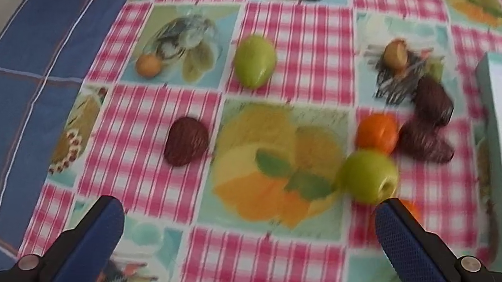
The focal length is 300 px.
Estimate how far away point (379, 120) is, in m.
0.222
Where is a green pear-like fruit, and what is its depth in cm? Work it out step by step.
Pixel: (256, 57)
Edges: (247, 88), (262, 36)
Size in the image = √((262 - 247)² + (88 - 36)²) = 54 px
True size ≈ 5.0 cm
Depth = focal length × true size / size in the image = 300 × 5.0 / 54 = 27.8 cm
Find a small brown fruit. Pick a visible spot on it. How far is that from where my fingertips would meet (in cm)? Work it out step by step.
Where the fingertips would meet: at (246, 188), depth ≈ 13.1 cm
Small brown fruit: at (188, 135), depth ≈ 23.8 cm
Ahead = object depth - fingertip depth = 23.8 - 13.1 = 10.7 cm
Right of the fingertips ≈ -4.7 cm
Down from the fingertips ≈ -1.4 cm
Distance = √(ahead² + right² + down²) = √(10.7² + (-4.7)² + (-1.4)²) = 11.8 cm
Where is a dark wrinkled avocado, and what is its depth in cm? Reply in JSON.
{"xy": [434, 103], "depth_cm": 22.1}
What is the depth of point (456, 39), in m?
0.281
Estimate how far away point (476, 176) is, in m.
0.213
